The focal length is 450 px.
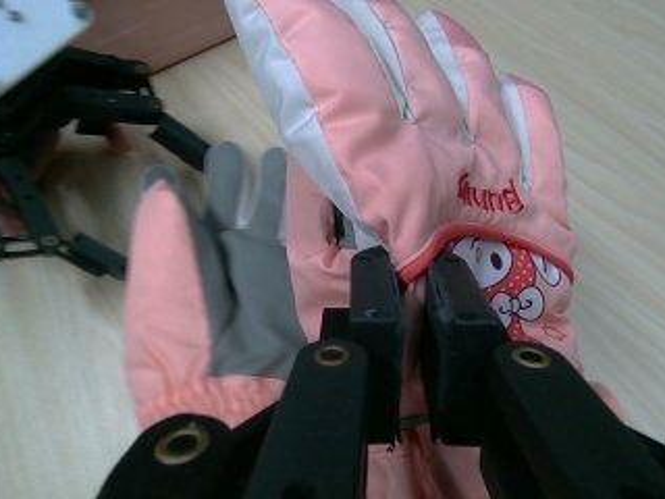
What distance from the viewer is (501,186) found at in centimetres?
13.2

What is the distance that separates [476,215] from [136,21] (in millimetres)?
299

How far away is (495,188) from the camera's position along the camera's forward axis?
13.0 centimetres

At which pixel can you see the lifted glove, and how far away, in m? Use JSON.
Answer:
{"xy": [418, 134], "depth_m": 0.111}

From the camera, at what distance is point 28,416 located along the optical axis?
0.240 metres

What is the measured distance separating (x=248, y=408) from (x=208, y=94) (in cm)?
24.2

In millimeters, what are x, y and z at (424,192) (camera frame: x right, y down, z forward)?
(21, -13, 103)

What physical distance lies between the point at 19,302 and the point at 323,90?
0.259 metres

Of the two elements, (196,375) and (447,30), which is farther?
(196,375)

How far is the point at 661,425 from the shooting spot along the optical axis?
199 mm

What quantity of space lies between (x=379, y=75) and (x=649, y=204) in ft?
0.740

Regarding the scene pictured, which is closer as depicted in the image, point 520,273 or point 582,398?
point 582,398

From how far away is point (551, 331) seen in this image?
0.408 ft

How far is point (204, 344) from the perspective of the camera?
0.667 ft

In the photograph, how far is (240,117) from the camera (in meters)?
0.324

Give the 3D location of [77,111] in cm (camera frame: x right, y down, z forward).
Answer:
(-13.7, -7.4, 25.0)

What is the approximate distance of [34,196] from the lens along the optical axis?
9.08 inches
